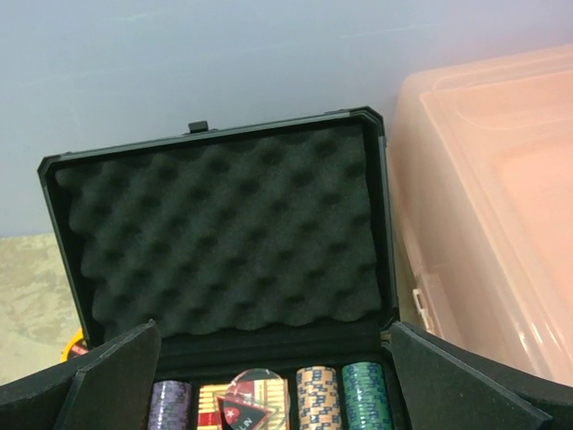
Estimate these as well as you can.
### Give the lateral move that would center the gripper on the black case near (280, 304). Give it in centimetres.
Right by 0.4 cm

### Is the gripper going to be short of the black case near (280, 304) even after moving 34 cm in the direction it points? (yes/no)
No

